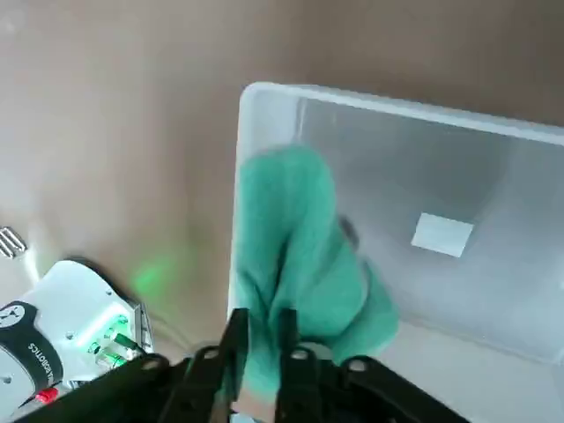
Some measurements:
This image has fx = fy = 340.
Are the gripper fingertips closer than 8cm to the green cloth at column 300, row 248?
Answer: yes
